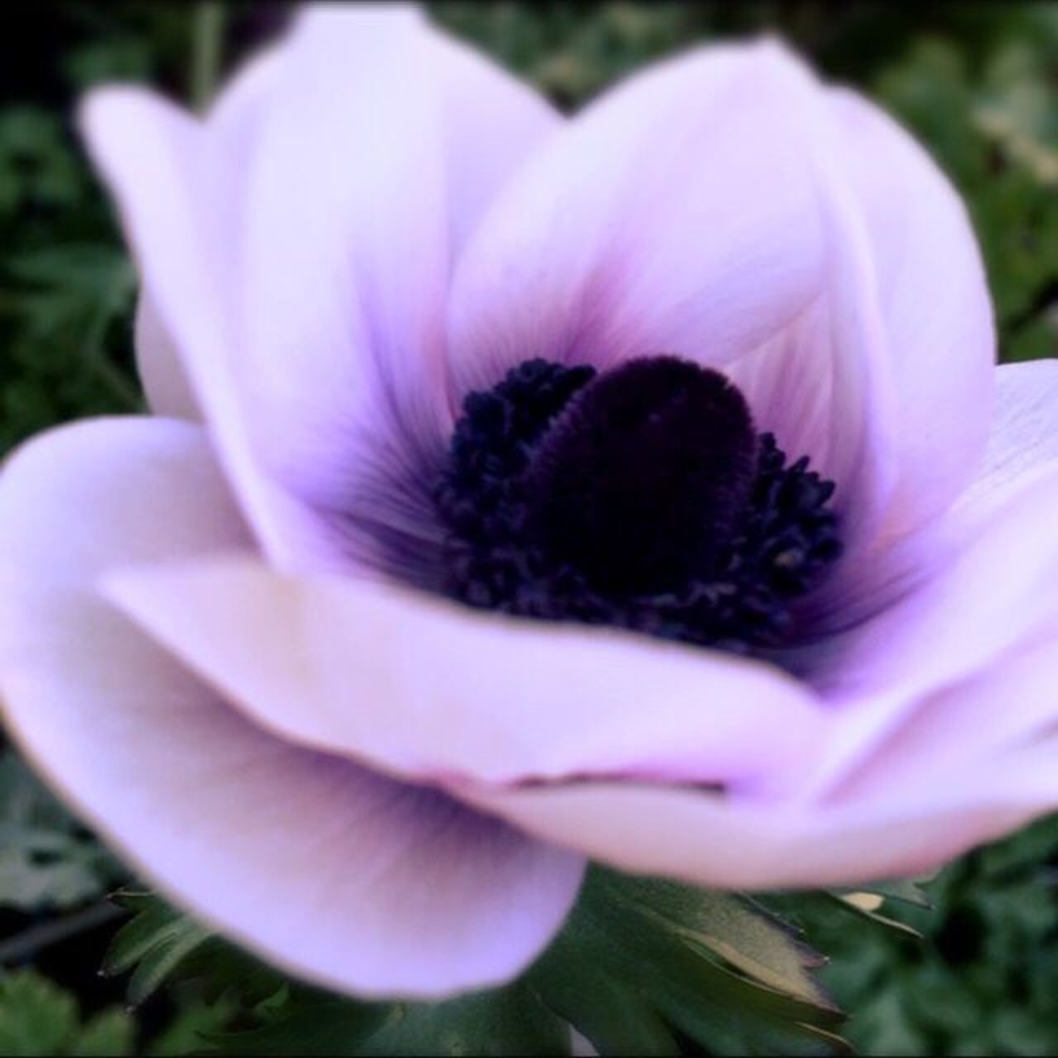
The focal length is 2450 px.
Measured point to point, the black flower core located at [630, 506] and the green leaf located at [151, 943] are 0.04 m apart.
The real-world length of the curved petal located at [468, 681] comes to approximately 0.04 m.
